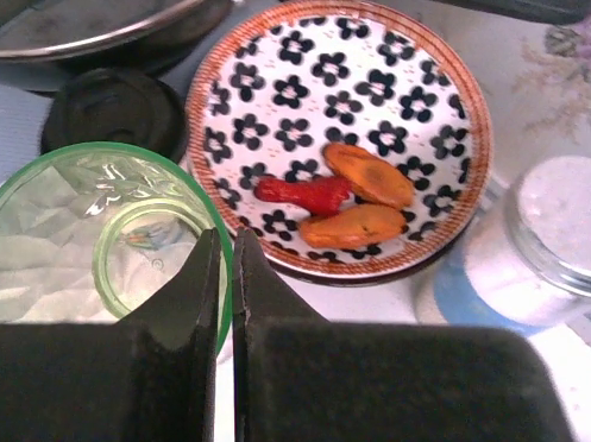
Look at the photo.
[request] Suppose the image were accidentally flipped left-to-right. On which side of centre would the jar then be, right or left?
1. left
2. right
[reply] 1.
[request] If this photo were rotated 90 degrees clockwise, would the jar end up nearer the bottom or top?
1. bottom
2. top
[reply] 1.
